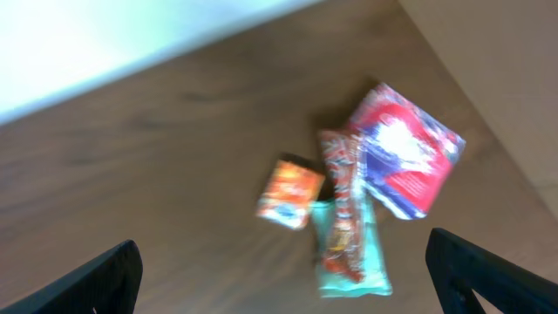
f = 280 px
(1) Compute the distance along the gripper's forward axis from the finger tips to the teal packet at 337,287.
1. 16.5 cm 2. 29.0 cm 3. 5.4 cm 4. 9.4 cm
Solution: 1.
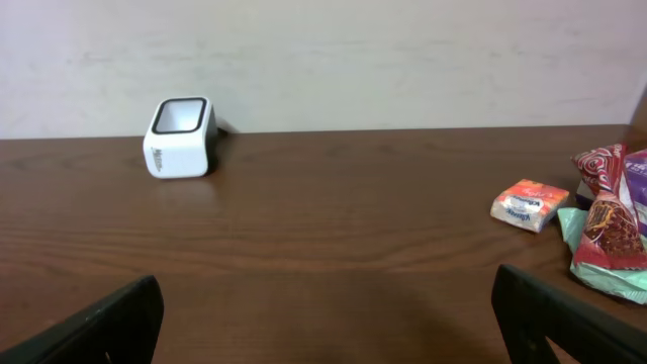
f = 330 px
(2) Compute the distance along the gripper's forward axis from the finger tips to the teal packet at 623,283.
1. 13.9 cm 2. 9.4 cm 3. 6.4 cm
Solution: 1.
